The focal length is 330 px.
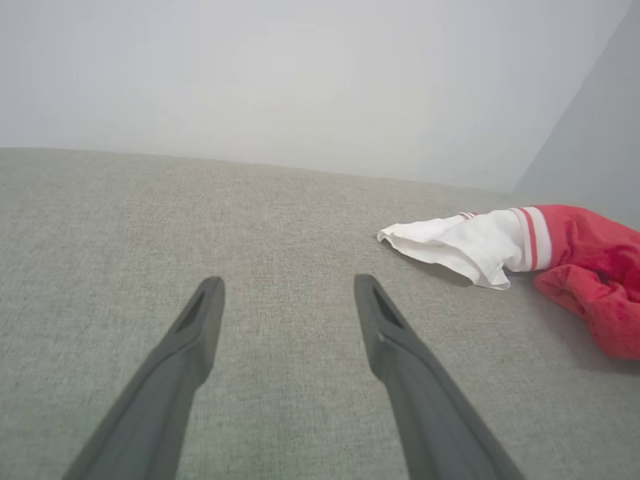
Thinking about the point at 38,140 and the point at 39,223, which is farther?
the point at 38,140

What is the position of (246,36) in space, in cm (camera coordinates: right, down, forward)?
(-10.6, -29.4, 45.4)

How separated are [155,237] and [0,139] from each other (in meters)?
0.452

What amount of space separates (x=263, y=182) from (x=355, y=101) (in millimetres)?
303

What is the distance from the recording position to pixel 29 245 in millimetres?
209

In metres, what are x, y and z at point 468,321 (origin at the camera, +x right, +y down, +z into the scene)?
(0.104, 0.057, 0.240)

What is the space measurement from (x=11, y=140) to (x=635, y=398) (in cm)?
77.2

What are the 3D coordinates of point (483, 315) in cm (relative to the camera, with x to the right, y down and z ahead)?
(11.8, 5.5, 24.8)

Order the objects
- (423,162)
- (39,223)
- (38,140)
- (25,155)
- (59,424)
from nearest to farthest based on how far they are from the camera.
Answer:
1. (59,424)
2. (39,223)
3. (25,155)
4. (38,140)
5. (423,162)

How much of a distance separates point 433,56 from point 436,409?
0.602m

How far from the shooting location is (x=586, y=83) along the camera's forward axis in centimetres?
64.0

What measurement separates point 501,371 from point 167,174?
1.062 ft

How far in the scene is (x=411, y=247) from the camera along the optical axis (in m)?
0.276

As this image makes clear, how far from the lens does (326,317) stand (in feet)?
0.699

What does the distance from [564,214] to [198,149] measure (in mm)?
501

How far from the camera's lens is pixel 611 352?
233 millimetres

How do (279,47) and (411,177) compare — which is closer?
(279,47)

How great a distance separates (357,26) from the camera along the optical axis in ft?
1.582

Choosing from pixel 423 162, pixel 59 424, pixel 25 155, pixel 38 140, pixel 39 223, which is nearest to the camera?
pixel 59 424

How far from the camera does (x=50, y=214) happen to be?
23.7cm

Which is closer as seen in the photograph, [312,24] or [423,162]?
[312,24]

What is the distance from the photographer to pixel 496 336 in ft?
0.772

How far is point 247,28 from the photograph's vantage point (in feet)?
1.470
